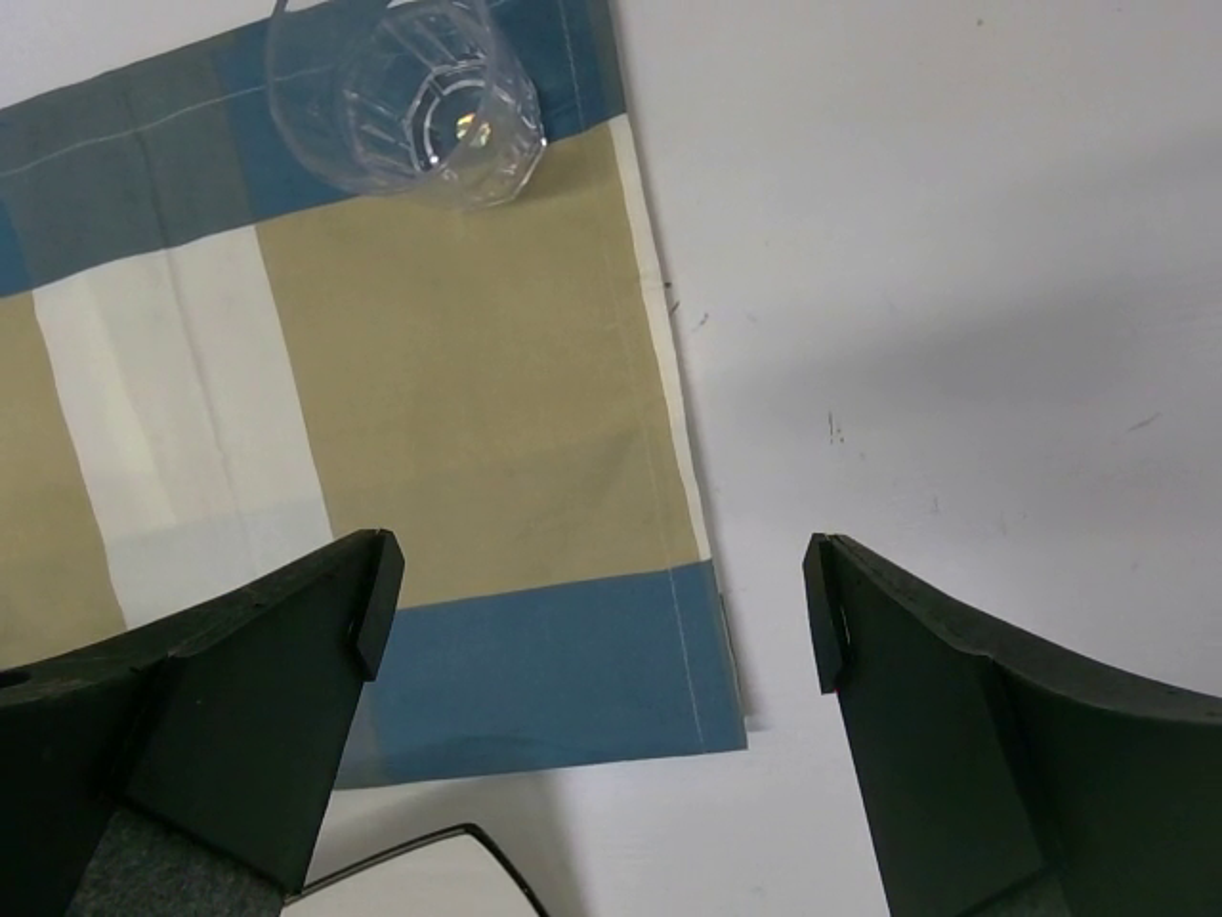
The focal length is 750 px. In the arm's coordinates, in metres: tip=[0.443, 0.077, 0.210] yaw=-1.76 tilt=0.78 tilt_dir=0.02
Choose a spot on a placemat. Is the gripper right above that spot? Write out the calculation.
Placemat: at (260, 363)
Going straight down, the gripper lands at: (704, 449)
Gap right in the picture ≈ -0.216 m
Gap up in the picture ≈ 0.037 m
Picture right, in the arm's axes = (cos(yaw), sin(yaw)) = (cos(-1.76), sin(-1.76)) = (-0.188, -0.982)
Picture up, in the arm's axes = (-sin(yaw), cos(yaw)) = (0.982, -0.188)
Move = gap right × picture right + gap up × picture up = -0.216 × (-0.188, -0.982) + 0.037 × (0.982, -0.188) = (0.077, 0.205) m
New position = tip + move = (0.443, 0.077) + (0.077, 0.205) = (0.520, 0.282) m
Distance to move = √(0.077² + 0.205²) = 0.219 m
Lined up (within 0.02 m)? 0.219 ≥ 0.02, so no
